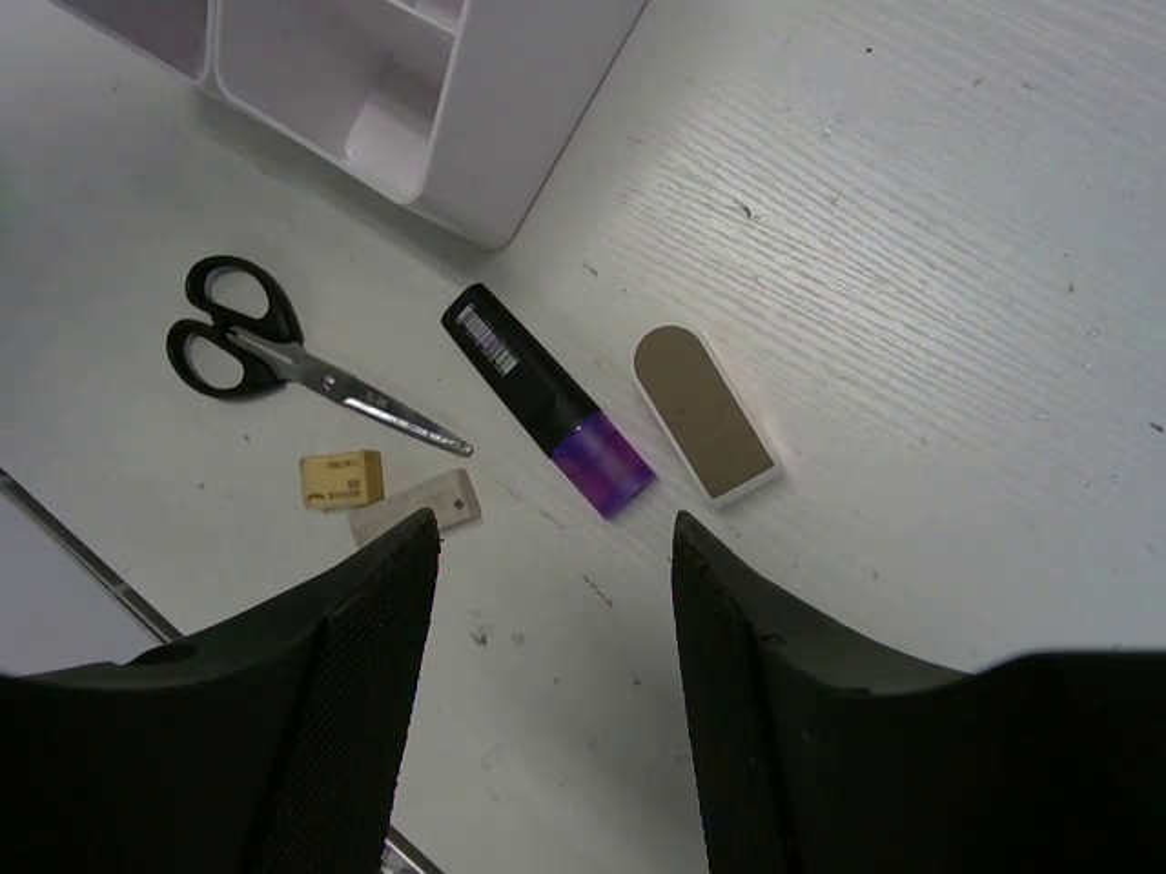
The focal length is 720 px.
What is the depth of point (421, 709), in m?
0.305
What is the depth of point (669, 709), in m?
0.274
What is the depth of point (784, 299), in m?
0.258
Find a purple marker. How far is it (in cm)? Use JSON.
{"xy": [569, 426], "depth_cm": 26.6}
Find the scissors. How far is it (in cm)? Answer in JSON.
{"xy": [265, 345], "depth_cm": 31.8}
